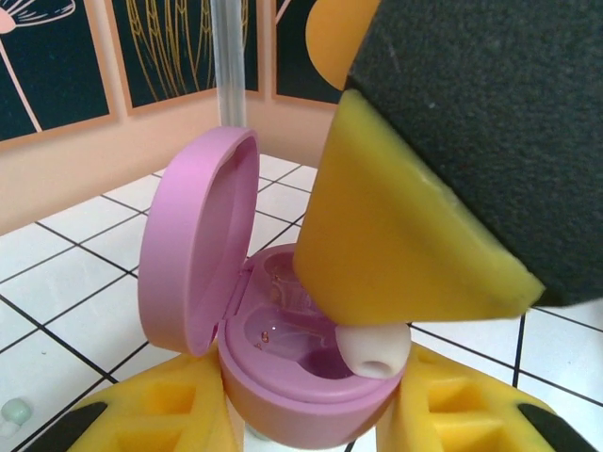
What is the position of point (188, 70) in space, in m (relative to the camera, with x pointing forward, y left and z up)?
(0.691, 0.207, 0.295)

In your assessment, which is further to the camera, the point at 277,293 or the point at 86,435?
the point at 277,293

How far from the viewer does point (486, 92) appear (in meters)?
0.038

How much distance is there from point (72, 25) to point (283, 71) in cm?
35.5

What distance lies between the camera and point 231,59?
0.743 meters

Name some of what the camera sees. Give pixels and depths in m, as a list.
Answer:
- pink charging case (283,377): 0.065 m

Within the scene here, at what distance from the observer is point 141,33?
1.926 feet

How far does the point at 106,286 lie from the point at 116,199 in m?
0.214

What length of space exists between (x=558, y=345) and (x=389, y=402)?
0.381 m

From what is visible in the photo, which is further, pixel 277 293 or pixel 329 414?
pixel 277 293

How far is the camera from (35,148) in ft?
1.639

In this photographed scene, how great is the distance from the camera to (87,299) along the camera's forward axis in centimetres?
38.9

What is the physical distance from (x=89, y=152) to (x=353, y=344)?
616 mm

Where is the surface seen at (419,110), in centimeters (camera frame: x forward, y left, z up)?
(4.0, -1.3, 1.3)

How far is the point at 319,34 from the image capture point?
653mm

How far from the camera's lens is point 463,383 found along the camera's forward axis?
70mm

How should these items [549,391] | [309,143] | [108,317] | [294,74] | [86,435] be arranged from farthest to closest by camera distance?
1. [309,143]
2. [294,74]
3. [108,317]
4. [549,391]
5. [86,435]

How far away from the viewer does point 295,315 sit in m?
0.083
